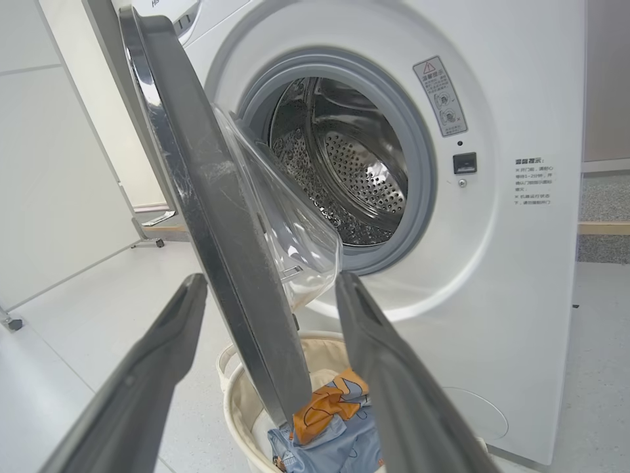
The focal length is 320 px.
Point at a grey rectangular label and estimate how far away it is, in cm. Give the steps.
Pixel: (432, 74)
Endpoints: (425, 60), (458, 133)
Size in pixels = sqrt((458 - 425)^2 + (133 - 60)^2) = 80 px
Real size ≈ 8.4 cm
Distance from the camera = focal length * real size / size in pixels = 320 * 8.4 / 80 = 33.6 cm
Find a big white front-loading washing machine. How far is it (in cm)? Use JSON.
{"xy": [412, 94], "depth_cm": 35.7}
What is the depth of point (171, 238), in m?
2.29
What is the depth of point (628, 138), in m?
0.89
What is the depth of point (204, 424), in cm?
76.1
